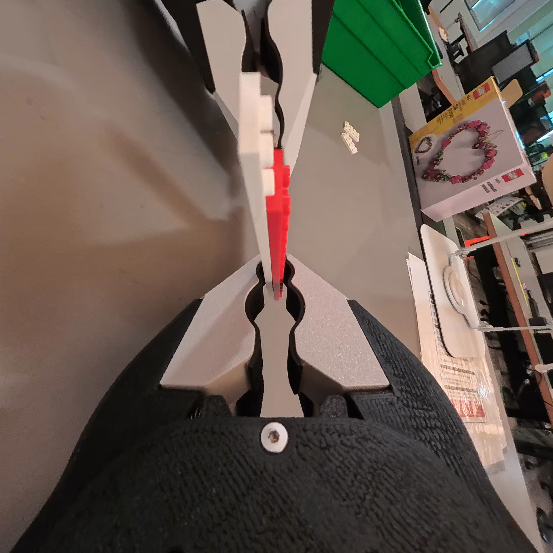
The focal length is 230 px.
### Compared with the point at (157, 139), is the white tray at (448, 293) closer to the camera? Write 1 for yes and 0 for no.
0

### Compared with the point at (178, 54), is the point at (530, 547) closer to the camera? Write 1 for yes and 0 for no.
1

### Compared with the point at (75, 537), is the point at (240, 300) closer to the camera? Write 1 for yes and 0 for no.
0

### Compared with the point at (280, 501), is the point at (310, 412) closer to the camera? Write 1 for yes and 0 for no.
0

